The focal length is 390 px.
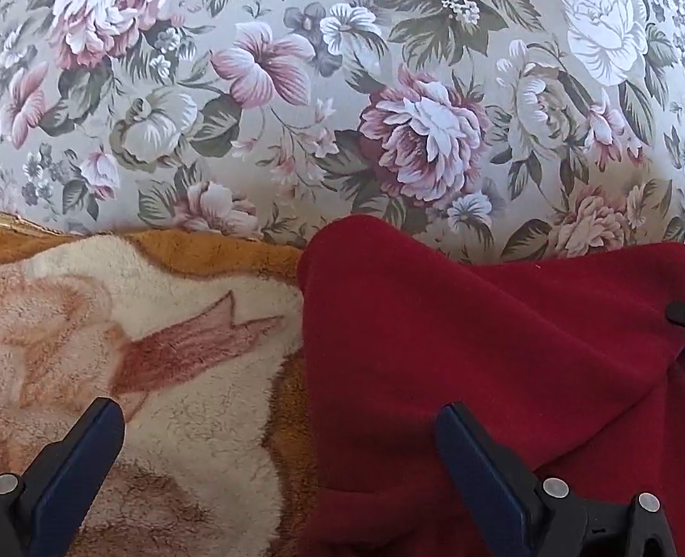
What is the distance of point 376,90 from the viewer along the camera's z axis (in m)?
0.230

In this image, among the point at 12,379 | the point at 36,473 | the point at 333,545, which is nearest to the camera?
the point at 36,473

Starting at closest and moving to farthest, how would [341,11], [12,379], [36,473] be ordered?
[36,473] < [12,379] < [341,11]

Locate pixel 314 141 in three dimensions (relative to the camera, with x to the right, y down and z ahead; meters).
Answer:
(-0.016, -0.089, 0.241)

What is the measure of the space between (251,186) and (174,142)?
0.210 feet

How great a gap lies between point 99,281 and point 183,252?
59 millimetres

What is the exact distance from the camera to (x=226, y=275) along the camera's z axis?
0.234 meters

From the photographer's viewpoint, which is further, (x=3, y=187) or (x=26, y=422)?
(x=3, y=187)

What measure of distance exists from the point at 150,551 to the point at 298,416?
0.087 metres

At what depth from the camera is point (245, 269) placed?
24.0 cm

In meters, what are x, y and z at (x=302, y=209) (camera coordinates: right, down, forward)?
(-0.026, -0.047, 0.262)

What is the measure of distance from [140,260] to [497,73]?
10.59 inches

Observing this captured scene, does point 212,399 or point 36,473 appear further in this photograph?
point 212,399

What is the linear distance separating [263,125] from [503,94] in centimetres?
16.5

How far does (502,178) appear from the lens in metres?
0.247

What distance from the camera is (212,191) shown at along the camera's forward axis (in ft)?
0.836

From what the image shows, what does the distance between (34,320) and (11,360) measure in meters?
0.032

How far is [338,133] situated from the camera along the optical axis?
0.785 ft

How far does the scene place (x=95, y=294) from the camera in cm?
19.7

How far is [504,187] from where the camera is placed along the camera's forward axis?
0.250 m

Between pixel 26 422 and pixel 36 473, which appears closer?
pixel 36 473

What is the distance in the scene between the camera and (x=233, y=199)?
0.258 metres

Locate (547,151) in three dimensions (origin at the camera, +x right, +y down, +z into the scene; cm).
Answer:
(15.0, -9.1, 24.0)
